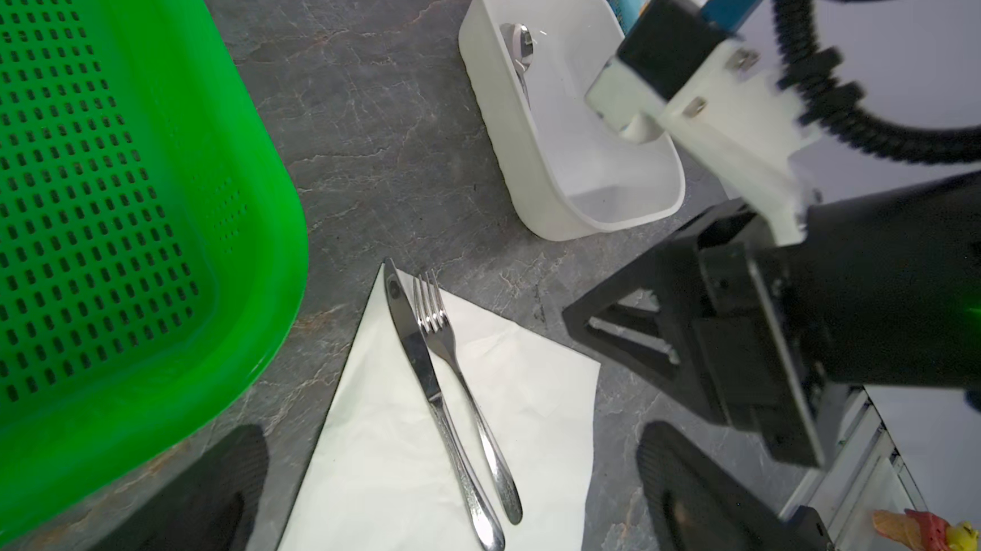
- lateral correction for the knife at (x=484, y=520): right
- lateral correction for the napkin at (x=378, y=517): left
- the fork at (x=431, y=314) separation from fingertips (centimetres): 18
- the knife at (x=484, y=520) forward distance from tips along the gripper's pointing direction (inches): 3
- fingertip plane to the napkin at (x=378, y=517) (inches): 3
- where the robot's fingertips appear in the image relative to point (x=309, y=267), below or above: below
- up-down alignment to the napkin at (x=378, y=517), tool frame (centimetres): down by 15
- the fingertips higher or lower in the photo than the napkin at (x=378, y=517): higher
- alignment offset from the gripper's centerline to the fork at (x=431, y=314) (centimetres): left by 1; down by 9
